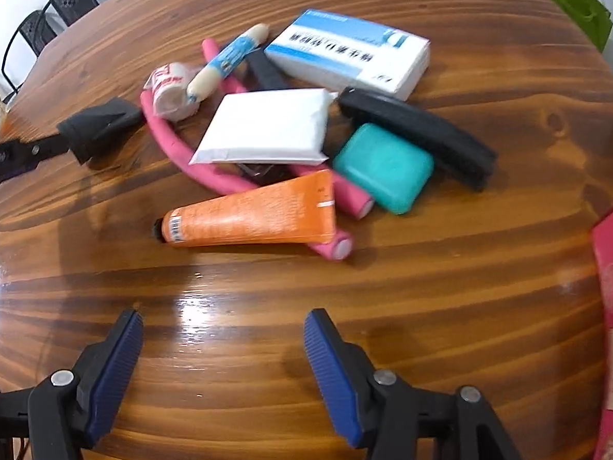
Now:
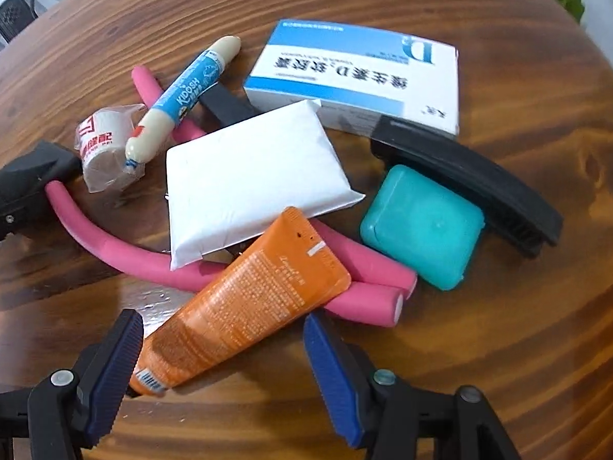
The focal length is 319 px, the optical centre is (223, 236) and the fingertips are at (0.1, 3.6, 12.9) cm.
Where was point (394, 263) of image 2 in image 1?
[354, 186]
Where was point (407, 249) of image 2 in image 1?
[365, 178]
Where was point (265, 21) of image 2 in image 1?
[293, 13]
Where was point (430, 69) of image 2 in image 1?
[394, 52]
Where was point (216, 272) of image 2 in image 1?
[231, 187]
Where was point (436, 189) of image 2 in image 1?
[394, 138]
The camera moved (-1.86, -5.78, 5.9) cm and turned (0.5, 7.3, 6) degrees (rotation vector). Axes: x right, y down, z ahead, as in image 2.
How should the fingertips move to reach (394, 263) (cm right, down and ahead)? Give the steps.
Match in image 1: (354, 186)
Lens distortion: too large to triangulate
Depth ~ 11.1 cm
Right of the camera ~ 6.7 cm
Down from the camera ~ 1.0 cm
From the fingertips = (right, down, depth) - fingertips = (6.7, 1.0, 11.1) - (0.1, 3.6, 12.9) = (6.6, -2.6, -1.8) cm
Between the fingers? no
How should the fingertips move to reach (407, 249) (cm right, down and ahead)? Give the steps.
Match in image 1: (365, 178)
Lens distortion: too large to triangulate
Depth ~ 11.0 cm
Right of the camera ~ 7.2 cm
Down from the camera ~ 0.5 cm
From the fingertips = (right, down, depth) - fingertips = (7.2, 0.5, 11.0) - (0.1, 3.6, 12.9) = (7.1, -3.1, -1.9) cm
Between the fingers? no
